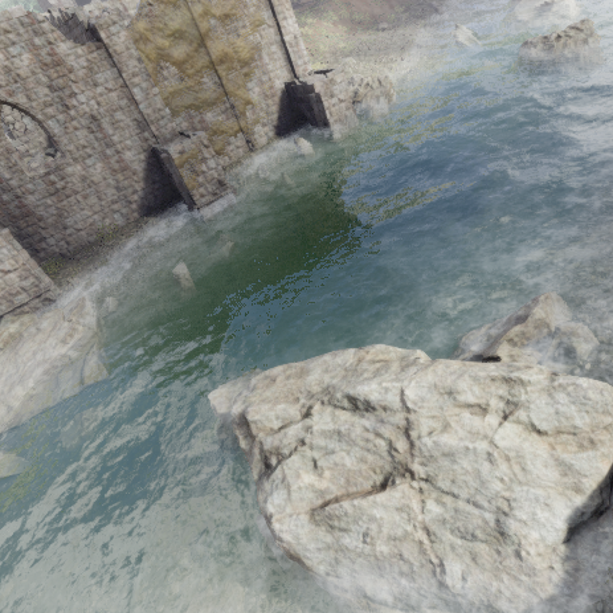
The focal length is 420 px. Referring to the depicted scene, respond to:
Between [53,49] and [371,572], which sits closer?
[371,572]

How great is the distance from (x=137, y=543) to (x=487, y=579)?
886 centimetres

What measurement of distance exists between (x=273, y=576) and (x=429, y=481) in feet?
14.1

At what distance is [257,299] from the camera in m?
17.3

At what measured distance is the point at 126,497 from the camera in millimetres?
12514

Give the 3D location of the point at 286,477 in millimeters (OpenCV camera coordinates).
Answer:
(-333, 3171, 7918)

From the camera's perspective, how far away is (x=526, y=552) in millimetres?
6191

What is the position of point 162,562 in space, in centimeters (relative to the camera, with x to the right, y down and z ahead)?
(-346, 622, 1063)

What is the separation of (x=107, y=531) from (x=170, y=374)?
17.3ft

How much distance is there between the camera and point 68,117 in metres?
21.0

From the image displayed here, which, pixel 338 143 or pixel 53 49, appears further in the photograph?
pixel 338 143

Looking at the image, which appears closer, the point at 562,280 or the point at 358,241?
the point at 562,280

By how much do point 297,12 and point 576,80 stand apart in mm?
30520

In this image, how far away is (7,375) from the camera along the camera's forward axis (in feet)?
55.7

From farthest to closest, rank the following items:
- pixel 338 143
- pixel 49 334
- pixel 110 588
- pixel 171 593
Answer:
pixel 338 143, pixel 49 334, pixel 110 588, pixel 171 593

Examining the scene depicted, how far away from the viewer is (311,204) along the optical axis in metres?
21.5

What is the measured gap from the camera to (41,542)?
12.3 meters

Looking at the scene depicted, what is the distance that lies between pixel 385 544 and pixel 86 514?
9479 mm

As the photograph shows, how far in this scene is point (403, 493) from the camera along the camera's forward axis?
7011mm

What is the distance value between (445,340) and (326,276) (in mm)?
6367

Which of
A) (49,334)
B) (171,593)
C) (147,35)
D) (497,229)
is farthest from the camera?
(147,35)

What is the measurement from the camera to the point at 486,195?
56.1 ft

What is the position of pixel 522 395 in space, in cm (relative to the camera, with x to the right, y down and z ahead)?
(353, 144, 661)
